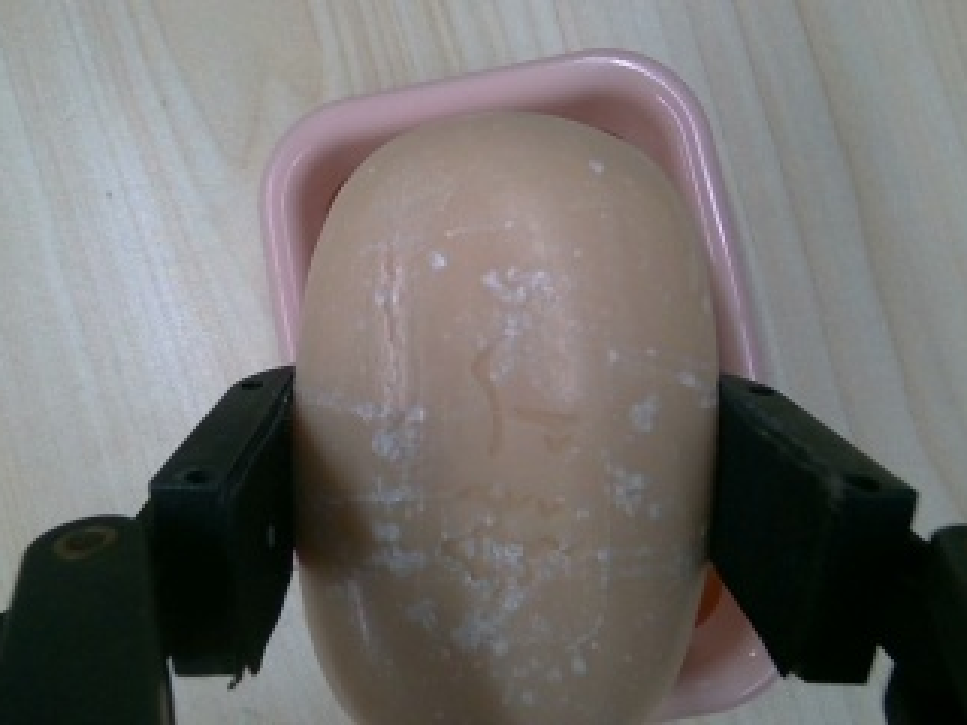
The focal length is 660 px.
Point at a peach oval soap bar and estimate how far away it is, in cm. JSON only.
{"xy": [506, 385], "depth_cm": 6.9}
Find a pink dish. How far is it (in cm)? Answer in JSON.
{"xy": [608, 89], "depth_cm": 12.2}
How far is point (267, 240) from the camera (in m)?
0.12
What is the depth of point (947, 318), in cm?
15.0
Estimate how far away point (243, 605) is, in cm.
6.9
